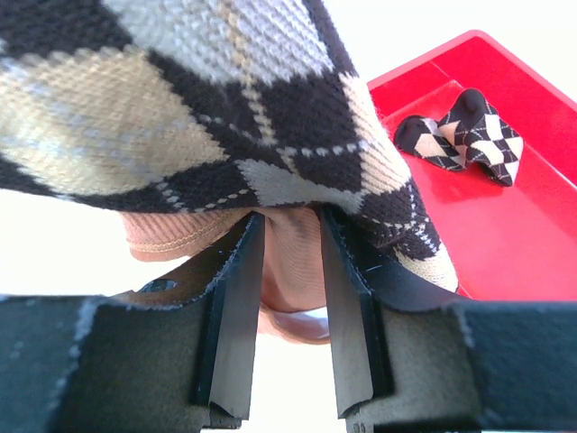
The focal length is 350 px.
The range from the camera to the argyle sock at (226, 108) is 0.081 meters.
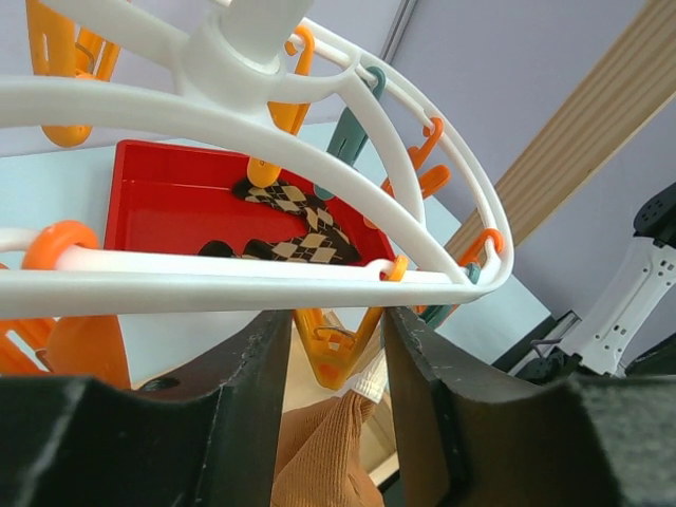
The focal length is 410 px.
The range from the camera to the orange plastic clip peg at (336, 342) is 0.154 meters.
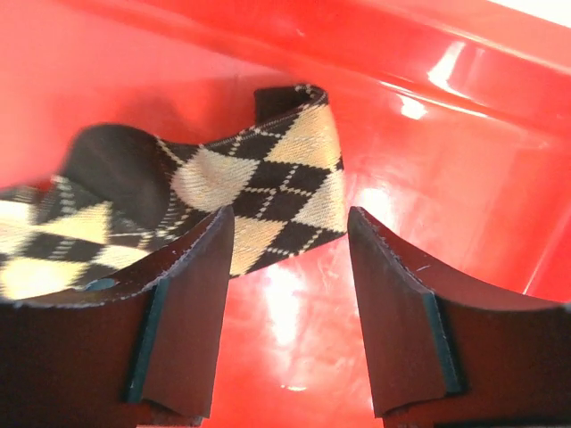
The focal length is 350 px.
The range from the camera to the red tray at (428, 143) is 0.165 meters.
